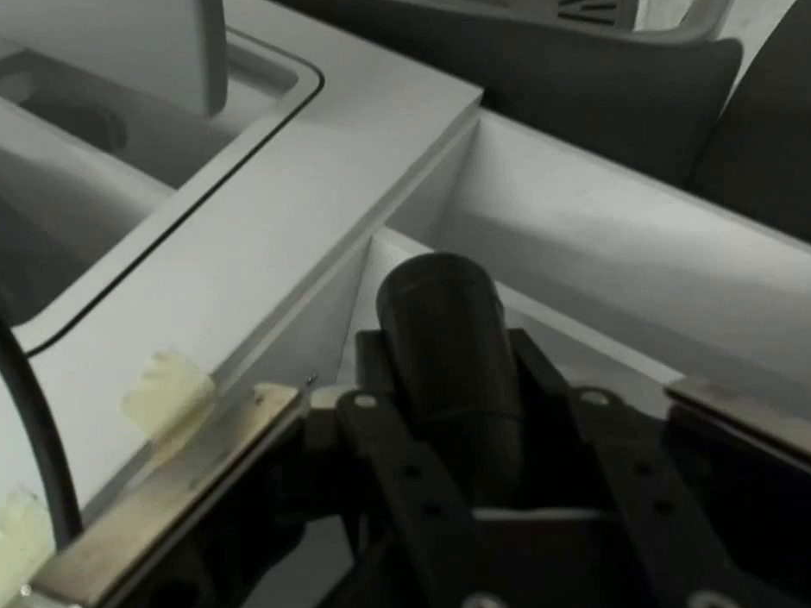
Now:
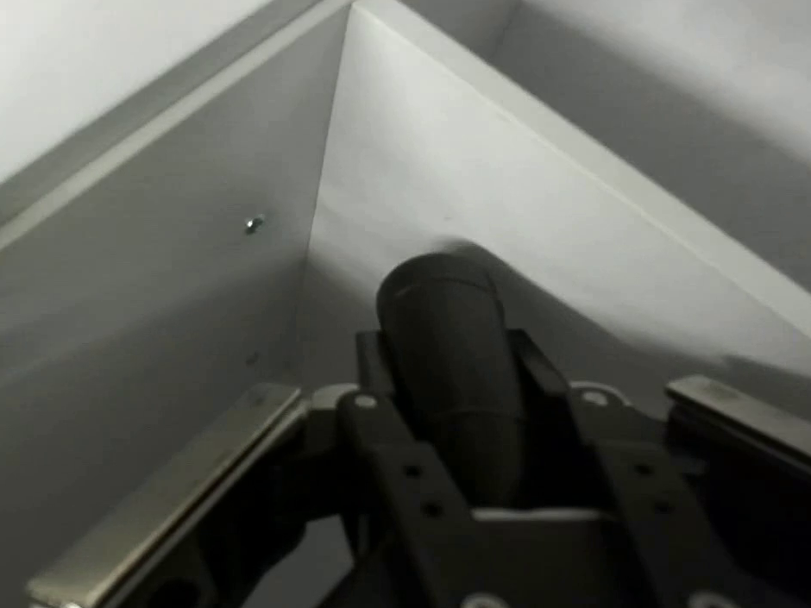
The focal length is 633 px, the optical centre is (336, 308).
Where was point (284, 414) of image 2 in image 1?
on the gripper
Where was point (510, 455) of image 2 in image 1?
on the gripper
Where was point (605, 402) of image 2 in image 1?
on the gripper
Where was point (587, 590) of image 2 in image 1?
on the gripper
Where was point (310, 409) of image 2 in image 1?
on the gripper
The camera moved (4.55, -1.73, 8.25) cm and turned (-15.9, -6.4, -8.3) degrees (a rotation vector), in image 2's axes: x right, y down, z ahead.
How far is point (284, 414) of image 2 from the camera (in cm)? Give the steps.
Same point in image 1: it moves with the camera, so can't triangulate
Estimated depth ~ 12.5 cm
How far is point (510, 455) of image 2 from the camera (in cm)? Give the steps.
Same point in image 1: it moves with the camera, so can't triangulate
Estimated depth ~ 12.6 cm
